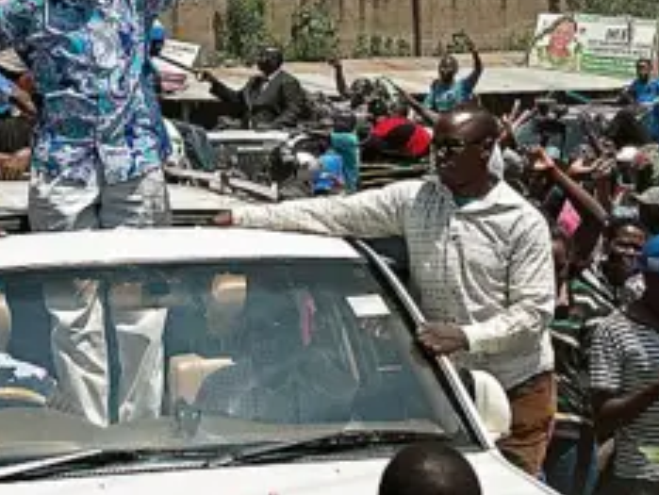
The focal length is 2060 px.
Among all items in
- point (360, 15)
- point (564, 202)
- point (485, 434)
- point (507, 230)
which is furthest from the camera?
point (360, 15)

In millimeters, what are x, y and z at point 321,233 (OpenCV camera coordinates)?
(-27, -44, 6435)

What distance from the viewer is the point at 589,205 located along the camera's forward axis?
8.72 meters

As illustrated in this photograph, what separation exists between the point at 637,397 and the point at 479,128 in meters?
0.97

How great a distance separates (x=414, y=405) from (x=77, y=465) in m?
0.96

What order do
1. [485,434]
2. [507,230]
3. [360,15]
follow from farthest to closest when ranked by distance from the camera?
[360,15]
[507,230]
[485,434]

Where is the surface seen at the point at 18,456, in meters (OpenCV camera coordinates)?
(-0.79, 0.53, 5.21)

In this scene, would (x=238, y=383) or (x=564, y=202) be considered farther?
(x=564, y=202)

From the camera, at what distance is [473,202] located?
21.6 feet

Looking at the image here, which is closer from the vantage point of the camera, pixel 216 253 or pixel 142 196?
pixel 216 253

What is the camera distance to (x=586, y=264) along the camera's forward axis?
10023mm

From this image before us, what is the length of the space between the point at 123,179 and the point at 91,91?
1.06ft

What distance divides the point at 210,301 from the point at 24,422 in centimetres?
69

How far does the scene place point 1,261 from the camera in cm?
579

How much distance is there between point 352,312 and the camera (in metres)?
5.81

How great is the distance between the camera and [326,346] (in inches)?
226

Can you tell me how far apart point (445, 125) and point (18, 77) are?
2246 mm

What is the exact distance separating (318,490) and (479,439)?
63 cm

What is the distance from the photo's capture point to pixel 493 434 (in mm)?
5619

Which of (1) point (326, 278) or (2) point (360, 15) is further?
(2) point (360, 15)

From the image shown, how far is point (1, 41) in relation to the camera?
23.8 feet

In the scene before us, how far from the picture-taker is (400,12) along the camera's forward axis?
116 feet

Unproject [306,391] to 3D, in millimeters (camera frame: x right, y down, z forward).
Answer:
(-62, 391, 5592)
